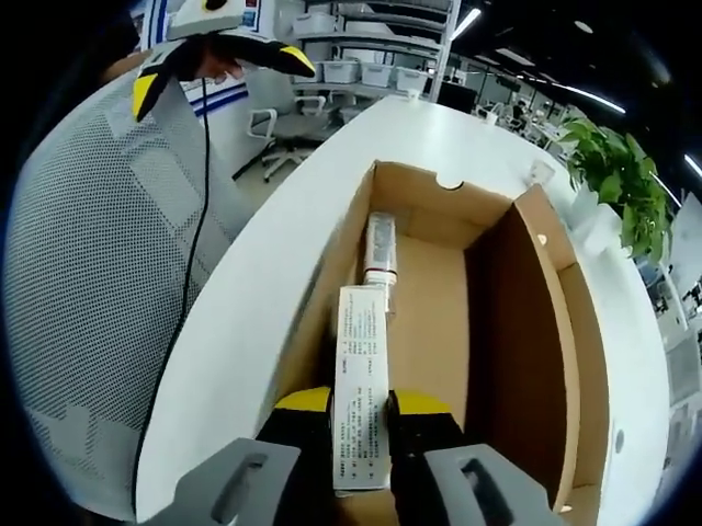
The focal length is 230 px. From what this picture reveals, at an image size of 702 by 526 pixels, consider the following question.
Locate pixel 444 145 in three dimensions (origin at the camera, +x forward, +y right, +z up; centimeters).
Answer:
(51.1, 22.0, 36.7)

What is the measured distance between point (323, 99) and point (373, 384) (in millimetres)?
2019

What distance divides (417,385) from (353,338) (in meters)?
0.086

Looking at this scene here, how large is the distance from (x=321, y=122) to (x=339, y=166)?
1.653m

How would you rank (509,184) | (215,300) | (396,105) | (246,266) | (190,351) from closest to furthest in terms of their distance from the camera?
(190,351) → (215,300) → (246,266) → (509,184) → (396,105)

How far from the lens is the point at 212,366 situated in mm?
157

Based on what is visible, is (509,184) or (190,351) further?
(509,184)

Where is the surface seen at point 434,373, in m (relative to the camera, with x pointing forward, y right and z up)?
(0.177, 0.061, -0.076)

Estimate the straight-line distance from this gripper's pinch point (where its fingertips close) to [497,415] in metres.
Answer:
0.104

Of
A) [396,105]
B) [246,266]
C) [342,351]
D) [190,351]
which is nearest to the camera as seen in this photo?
[342,351]

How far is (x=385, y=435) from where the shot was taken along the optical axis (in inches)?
3.55

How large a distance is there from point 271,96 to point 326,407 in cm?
208.0

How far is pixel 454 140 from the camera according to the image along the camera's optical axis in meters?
0.560

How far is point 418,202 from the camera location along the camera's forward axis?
228 millimetres

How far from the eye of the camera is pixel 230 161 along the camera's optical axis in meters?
1.496

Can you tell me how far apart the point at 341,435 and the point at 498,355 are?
14.4 cm

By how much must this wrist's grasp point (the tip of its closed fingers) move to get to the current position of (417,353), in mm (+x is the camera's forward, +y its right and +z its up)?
(59, 36, -5)

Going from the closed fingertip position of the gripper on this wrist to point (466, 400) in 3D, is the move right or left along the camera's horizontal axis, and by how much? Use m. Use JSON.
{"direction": "right", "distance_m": 0.077}

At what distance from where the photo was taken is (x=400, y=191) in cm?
22.1

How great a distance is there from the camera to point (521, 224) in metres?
0.178

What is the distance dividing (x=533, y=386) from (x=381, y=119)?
29.25 inches

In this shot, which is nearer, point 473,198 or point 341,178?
point 473,198

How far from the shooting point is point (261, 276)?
21.5cm

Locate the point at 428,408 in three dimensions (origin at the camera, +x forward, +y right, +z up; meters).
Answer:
(0.084, 0.028, -0.053)

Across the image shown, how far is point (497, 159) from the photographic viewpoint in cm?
53.7

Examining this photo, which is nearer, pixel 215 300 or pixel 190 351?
pixel 190 351

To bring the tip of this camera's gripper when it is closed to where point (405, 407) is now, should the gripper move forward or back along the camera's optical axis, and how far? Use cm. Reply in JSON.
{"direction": "back", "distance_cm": 4.0}
